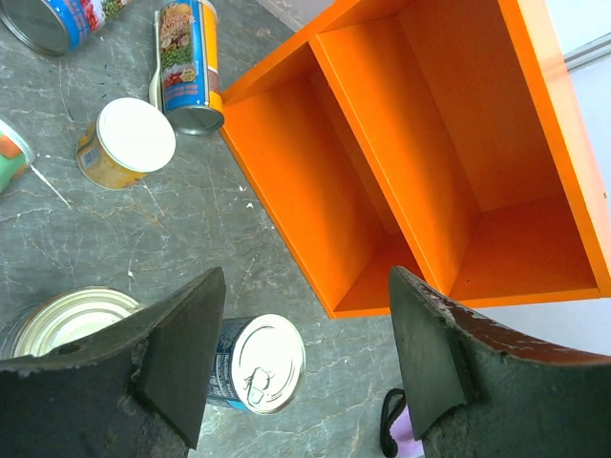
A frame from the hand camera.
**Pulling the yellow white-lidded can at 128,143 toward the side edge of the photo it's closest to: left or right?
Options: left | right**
left

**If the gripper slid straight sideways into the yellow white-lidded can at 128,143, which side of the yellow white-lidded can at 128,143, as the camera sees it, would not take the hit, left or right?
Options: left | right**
left

